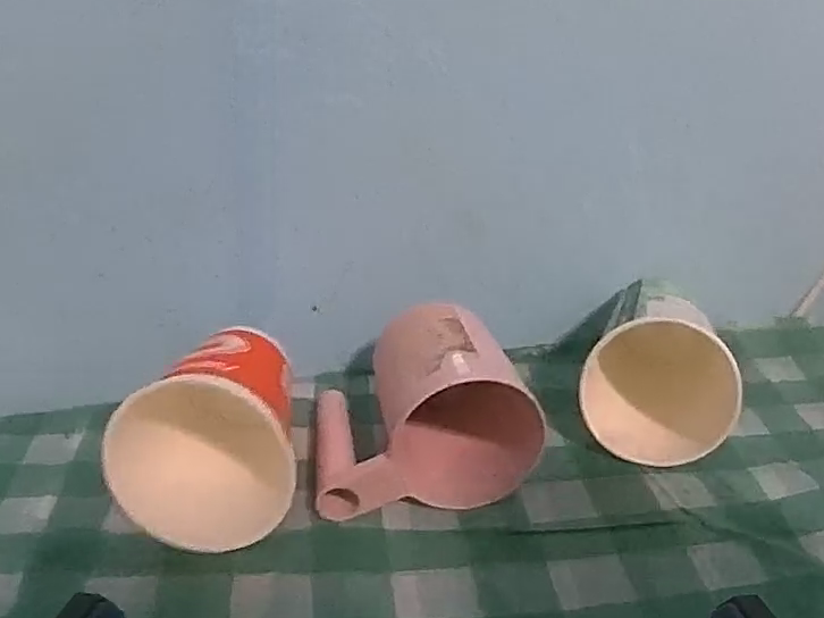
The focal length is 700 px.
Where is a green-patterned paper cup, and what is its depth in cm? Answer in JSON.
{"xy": [659, 384], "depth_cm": 38.3}
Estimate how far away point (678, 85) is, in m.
0.394
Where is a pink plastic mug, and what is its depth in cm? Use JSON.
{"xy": [464, 431], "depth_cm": 37.1}
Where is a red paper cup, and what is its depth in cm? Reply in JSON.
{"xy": [200, 461], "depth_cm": 34.4}
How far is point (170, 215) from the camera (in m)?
0.374
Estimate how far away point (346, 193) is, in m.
0.392
